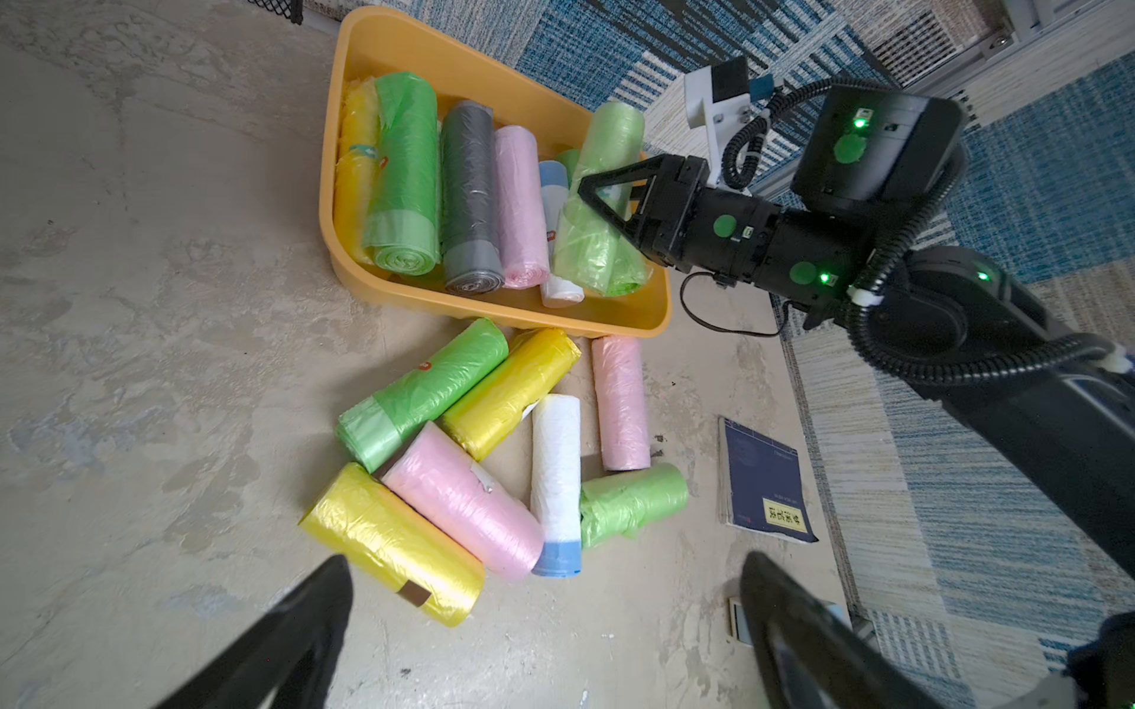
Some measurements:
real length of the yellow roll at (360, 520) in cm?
12.5 cm

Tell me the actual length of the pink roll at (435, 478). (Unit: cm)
12.8 cm

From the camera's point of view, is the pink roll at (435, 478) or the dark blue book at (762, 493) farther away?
The dark blue book

